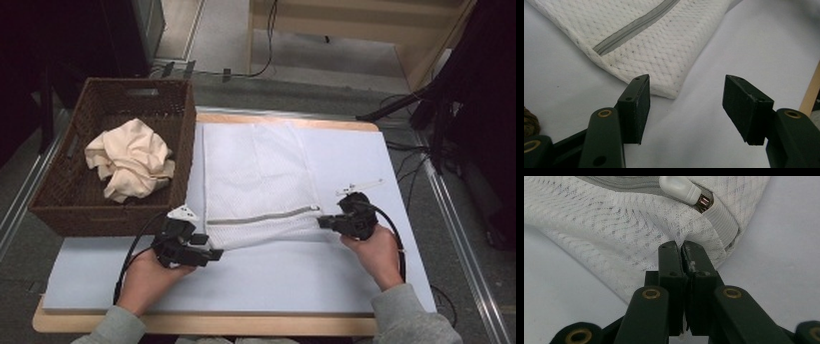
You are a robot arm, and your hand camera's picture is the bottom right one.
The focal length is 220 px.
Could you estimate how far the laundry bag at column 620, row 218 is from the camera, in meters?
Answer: About 0.135 m.
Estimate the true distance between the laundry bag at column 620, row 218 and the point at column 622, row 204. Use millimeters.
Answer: Straight line: 11 mm.
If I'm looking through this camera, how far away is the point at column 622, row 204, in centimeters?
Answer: Approximately 13.9 cm.
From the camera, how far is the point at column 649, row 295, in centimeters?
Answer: It's roughly 7.3 cm from the lens.
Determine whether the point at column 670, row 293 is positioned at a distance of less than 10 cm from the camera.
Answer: yes
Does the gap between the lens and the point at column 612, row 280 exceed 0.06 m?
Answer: yes
